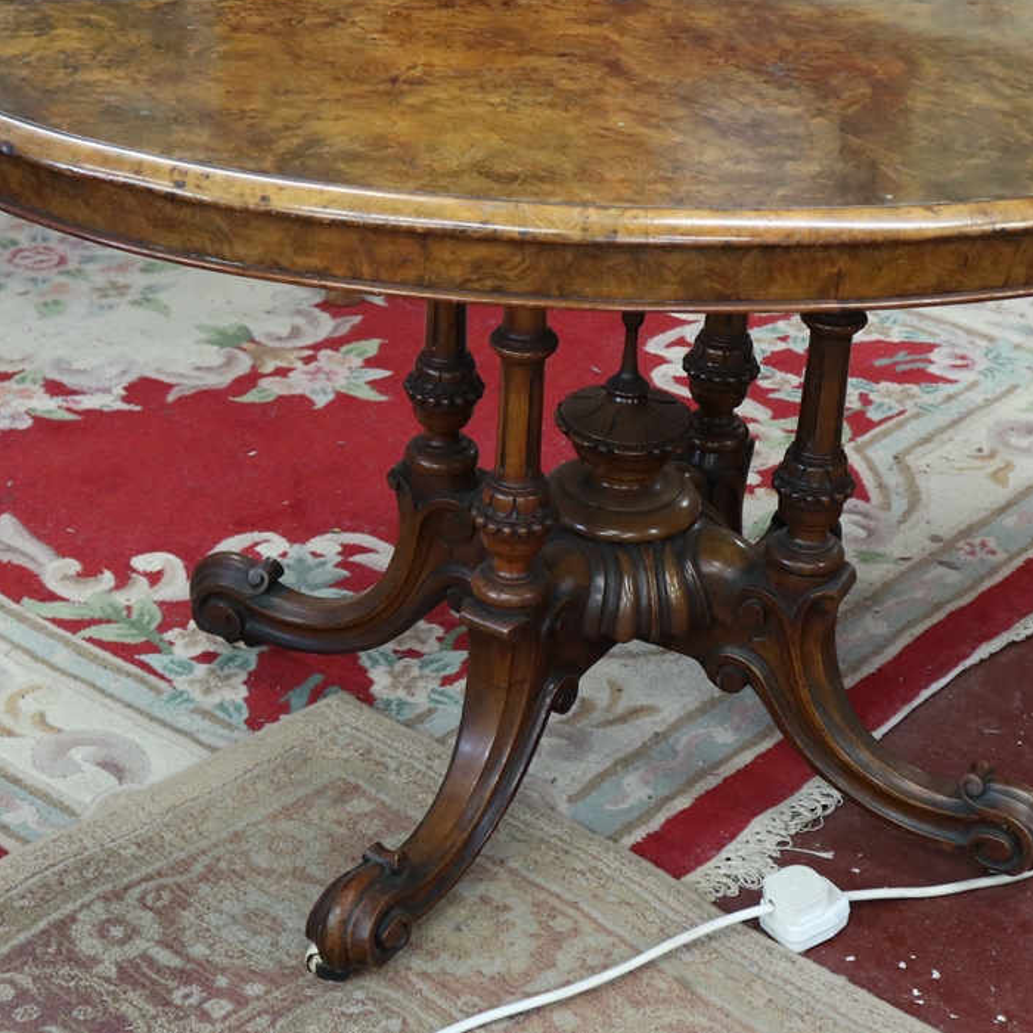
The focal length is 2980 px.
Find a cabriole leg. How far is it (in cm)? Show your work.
Pixel: (493, 697)
Endpoints: (382, 962), (542, 315)
Span in pixels = √((542 − 382)² + (962 − 315)²) = 666 px
True span ≈ 53.2 cm
Distance = focal length × true span ÷ span in pixels = 2980 × 53.2 ÷ 666 = 238.0 cm
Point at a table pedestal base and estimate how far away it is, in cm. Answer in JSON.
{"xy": [604, 593], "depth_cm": 247.6}
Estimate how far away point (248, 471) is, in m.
3.04
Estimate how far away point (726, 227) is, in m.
1.93
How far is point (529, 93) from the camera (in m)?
2.09
